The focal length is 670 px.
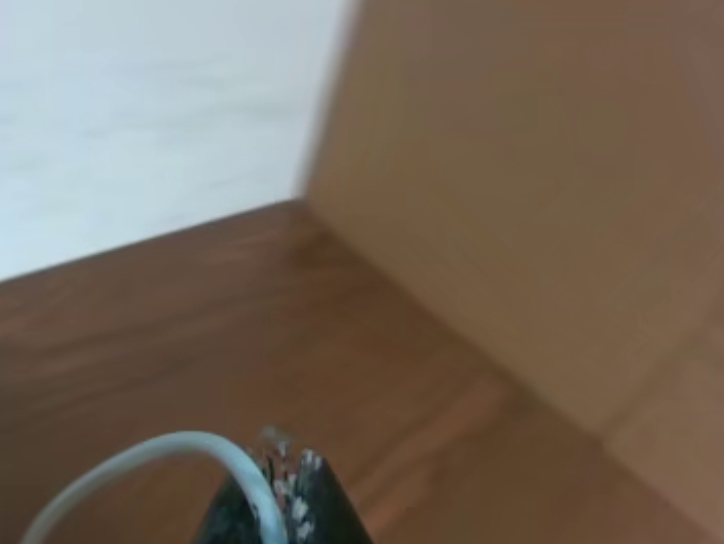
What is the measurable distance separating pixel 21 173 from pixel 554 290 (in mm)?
461

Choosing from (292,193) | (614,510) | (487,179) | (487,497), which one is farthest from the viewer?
(292,193)

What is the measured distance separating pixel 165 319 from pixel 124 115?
175 millimetres

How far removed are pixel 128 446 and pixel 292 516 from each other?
420mm

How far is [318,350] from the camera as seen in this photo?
0.602 m

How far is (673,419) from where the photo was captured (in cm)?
58.9

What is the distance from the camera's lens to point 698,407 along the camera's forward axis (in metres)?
0.574

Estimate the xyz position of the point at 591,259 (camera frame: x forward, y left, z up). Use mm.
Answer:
(593, -191, 10)

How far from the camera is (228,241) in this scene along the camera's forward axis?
686 millimetres

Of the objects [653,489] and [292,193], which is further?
[292,193]

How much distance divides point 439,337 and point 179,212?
0.286 metres

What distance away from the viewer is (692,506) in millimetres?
599

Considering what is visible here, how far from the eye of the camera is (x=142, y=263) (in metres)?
0.610

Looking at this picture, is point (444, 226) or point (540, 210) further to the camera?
point (444, 226)

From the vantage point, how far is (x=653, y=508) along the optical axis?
1.945ft

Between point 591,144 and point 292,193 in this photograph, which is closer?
point 591,144

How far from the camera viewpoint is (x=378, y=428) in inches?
21.76

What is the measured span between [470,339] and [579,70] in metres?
0.272

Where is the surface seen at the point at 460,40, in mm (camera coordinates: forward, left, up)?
(610, -85, 206)

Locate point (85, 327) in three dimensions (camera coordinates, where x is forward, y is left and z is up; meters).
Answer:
(0.524, 0.229, -0.046)

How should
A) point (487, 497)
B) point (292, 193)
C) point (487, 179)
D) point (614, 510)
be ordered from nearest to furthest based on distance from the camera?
point (487, 497) < point (614, 510) < point (487, 179) < point (292, 193)

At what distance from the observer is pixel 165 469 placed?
451 mm

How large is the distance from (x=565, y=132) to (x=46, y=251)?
448mm
